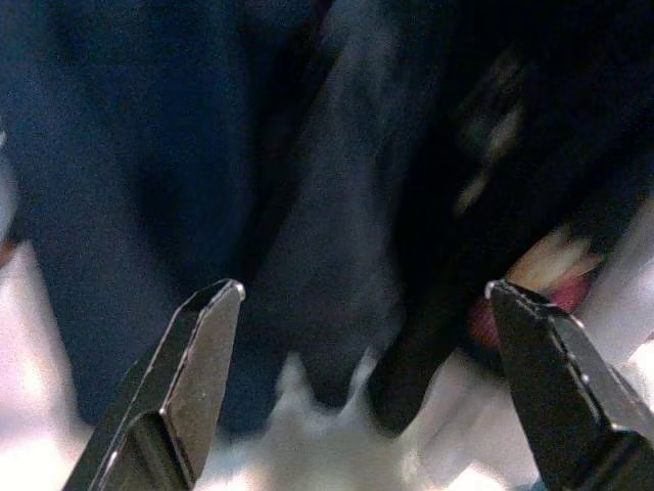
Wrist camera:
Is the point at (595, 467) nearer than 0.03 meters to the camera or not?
no
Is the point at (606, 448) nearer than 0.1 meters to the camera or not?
yes
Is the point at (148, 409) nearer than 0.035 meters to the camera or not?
no
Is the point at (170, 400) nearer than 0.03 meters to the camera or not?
no
